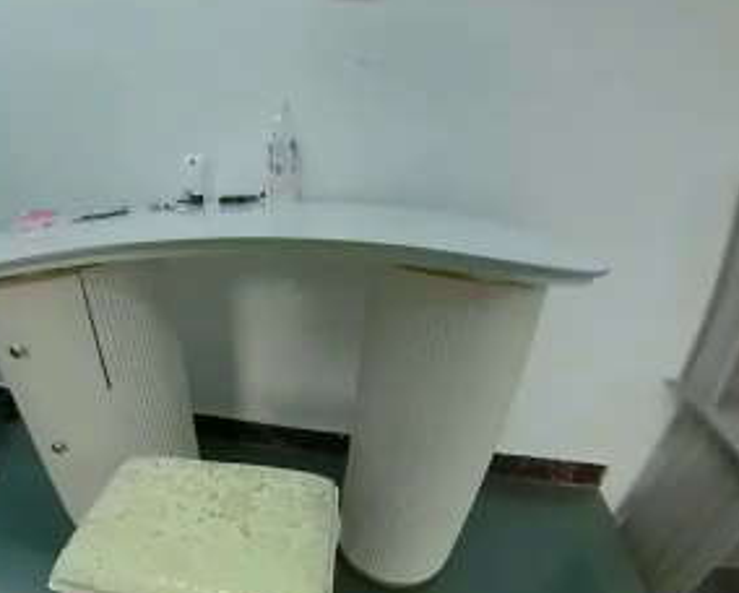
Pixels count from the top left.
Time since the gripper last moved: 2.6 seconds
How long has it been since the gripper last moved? It has been 2.6 seconds since the gripper last moved.
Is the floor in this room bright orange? No, the floor is dark green.
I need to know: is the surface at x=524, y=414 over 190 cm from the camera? no
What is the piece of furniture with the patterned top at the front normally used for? It is normally used for sitting on.
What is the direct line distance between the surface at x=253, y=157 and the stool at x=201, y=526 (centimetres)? approximately 80.1 cm
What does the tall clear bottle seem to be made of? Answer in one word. Plastic
